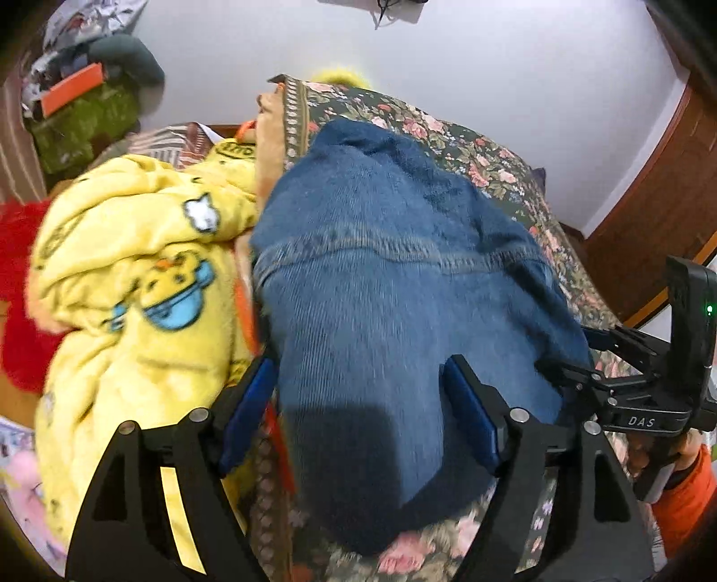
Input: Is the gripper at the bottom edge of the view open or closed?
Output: The gripper is open.
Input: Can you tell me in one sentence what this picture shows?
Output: A gripper reaches toward a blue denim garment draped over a floral cloth, beside a fluffy yellow blanket, while a second black gripper device held by a person in an orange sleeve touches the garment from the right.
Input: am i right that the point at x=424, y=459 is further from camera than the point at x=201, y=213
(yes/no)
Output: No.
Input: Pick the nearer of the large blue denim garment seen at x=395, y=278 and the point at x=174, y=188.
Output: The large blue denim garment seen at x=395, y=278.
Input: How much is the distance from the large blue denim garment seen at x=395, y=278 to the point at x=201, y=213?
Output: 0.201 m.
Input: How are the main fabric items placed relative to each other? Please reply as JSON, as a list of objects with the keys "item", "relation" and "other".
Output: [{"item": "blue denim garment", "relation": "on", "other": "floral cloth"}, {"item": "yellow fluffy blanket", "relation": "next to", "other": "blue denim garment"}]
